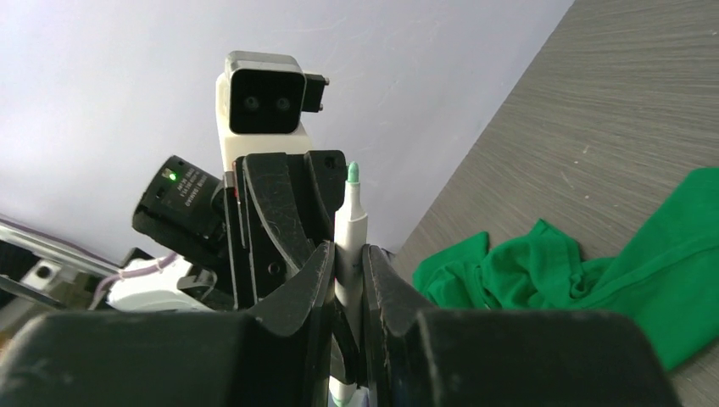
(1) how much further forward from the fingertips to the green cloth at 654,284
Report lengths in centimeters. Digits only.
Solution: 5
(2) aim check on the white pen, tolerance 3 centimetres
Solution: yep
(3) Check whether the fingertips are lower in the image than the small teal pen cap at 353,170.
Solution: yep
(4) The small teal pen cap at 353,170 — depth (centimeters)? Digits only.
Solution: 14
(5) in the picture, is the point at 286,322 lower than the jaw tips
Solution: yep
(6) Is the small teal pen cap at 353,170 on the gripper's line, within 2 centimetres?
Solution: nope
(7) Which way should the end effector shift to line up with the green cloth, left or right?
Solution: right
